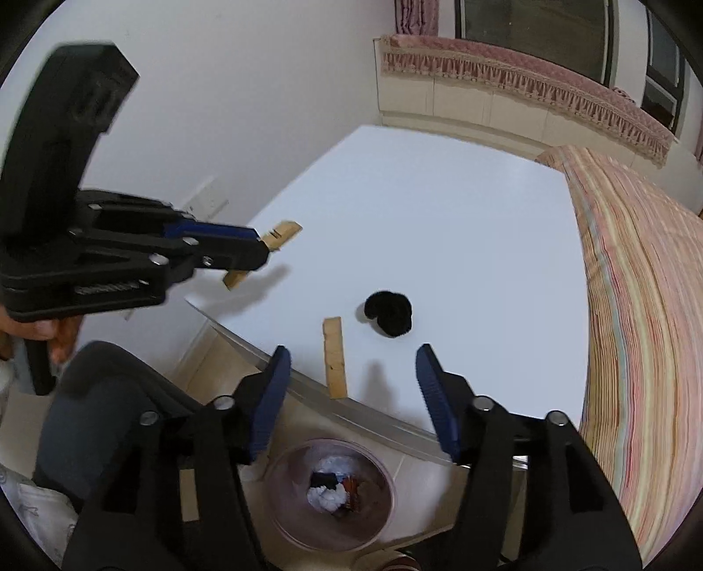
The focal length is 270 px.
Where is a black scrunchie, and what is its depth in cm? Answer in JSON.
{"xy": [391, 310], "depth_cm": 17.8}
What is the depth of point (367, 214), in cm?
26.5
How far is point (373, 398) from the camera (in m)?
0.161
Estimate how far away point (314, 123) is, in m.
0.919
